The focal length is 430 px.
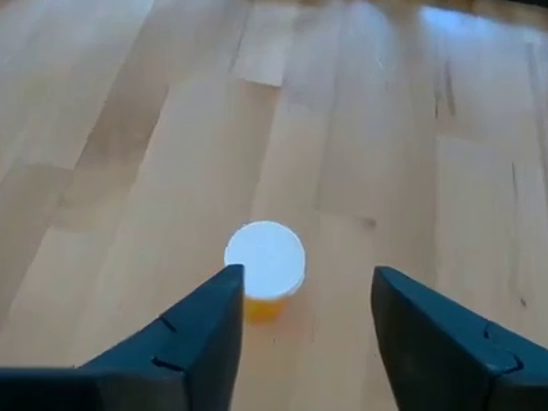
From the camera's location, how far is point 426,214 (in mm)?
341

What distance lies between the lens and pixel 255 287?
0.233m

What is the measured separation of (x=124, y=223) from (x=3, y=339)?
0.106 m

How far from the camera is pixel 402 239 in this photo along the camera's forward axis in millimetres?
329

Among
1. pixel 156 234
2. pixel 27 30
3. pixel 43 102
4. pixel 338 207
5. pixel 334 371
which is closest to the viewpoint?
pixel 334 371

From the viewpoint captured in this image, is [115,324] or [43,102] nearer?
[115,324]

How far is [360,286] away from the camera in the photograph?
1.011 feet

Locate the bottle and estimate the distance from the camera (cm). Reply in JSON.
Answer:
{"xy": [266, 268], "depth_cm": 23.9}

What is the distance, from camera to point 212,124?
36.7 centimetres

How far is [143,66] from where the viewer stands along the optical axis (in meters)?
0.392

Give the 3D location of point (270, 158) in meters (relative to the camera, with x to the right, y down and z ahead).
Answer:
(-0.003, -0.039, 0.355)

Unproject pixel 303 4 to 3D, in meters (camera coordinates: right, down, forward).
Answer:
(0.030, -0.208, 0.451)

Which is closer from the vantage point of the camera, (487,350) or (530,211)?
(487,350)

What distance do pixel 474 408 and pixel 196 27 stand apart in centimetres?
42.7

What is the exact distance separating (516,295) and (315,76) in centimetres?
24.8

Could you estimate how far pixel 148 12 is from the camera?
427mm

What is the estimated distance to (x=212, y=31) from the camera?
1.384 ft
